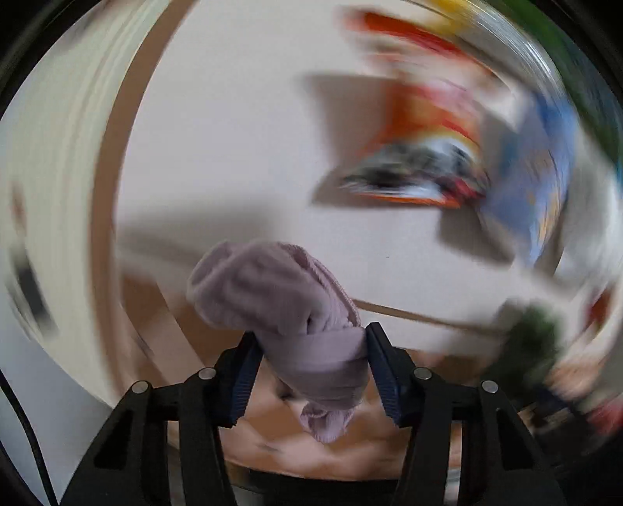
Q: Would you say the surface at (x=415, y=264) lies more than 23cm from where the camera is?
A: No.
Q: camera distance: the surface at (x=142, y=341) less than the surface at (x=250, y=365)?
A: No.
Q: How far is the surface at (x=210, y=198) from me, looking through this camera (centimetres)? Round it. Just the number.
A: 11
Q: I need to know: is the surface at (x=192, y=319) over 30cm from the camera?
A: No.
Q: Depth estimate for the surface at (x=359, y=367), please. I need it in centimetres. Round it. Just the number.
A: 10
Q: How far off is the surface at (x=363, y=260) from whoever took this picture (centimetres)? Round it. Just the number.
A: 11
